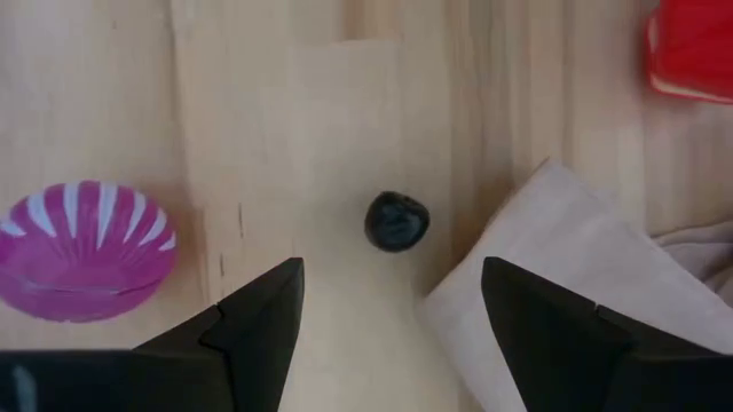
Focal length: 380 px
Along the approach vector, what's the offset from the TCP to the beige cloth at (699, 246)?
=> 4.7 centimetres
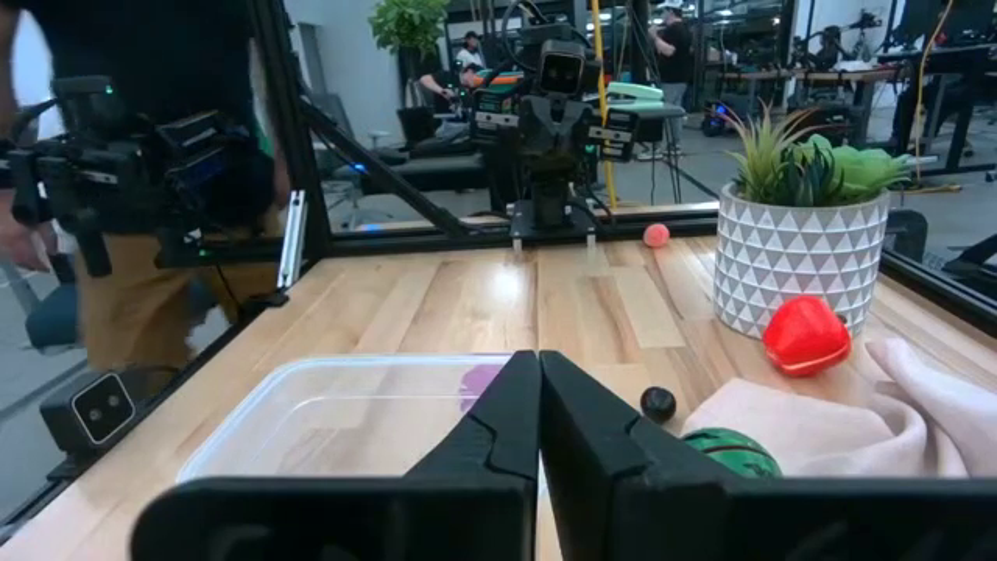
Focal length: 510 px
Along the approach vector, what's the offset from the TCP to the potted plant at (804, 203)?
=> 31.1 centimetres
